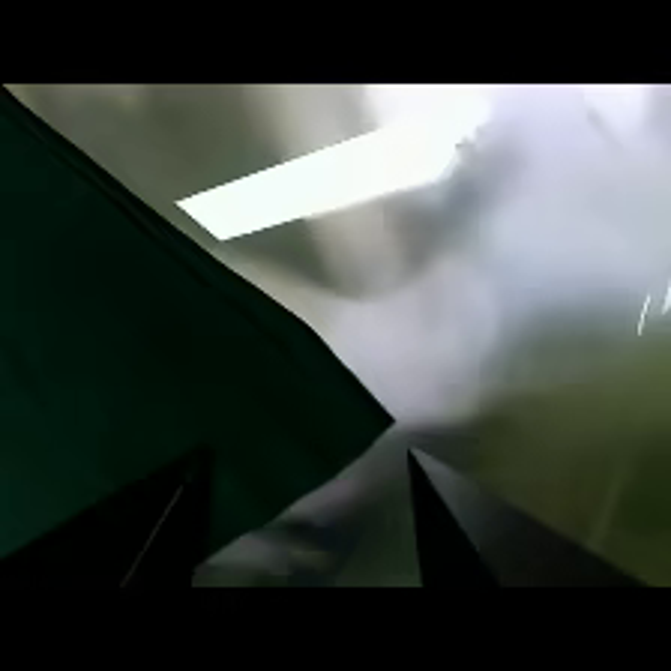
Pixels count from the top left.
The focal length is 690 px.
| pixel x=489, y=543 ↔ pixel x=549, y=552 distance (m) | 0.009 |
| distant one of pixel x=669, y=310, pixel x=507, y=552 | pixel x=669, y=310 |
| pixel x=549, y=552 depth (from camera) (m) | 0.109 |
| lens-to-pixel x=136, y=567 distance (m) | 0.117 |
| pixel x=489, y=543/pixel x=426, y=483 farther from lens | pixel x=426, y=483 |
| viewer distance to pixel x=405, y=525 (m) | 0.263 |
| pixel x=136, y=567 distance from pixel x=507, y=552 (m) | 0.061 |
